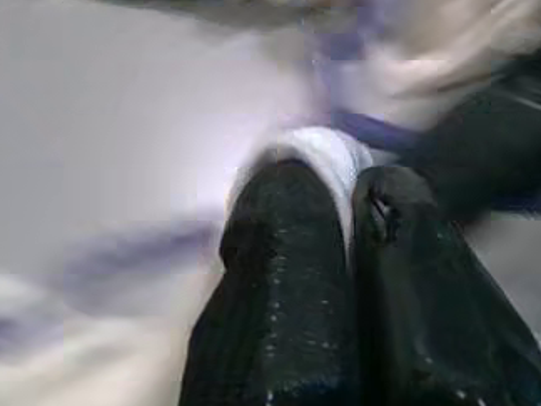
Q: What's farther from the viewpoint: the point at (82, 355) or the point at (141, 266)? Reply in plain English.
A: I'd go with the point at (141, 266).
Q: What's farther from the viewpoint: the point at (470, 62) or the point at (500, 184)? Reply in plain English.
A: I'd go with the point at (470, 62).
Q: What's farther from the viewpoint: the point at (416, 229) or the point at (373, 34)? Reply in plain English.
A: I'd go with the point at (373, 34).
Q: Report the depth value at the point at (154, 279). No need to be exact. Reply in plain English.
A: Depth: 0.31m.
Q: What is the direct line distance between the point at (373, 34) and the point at (154, 279)? No need to be exact. Reply in plain English.
A: I'd say 0.17m.
Q: How far apart are the point at (470, 62) and the point at (500, 184) in real space, point to point? No need to be exact. Reply in plain English.
A: About 0.20m, straight-line.
Q: Please compute the straight-line distance between the point at (416, 229) and the point at (141, 266). No need to be exact. Reply in plain English.
A: Somewhere around 0.26m.
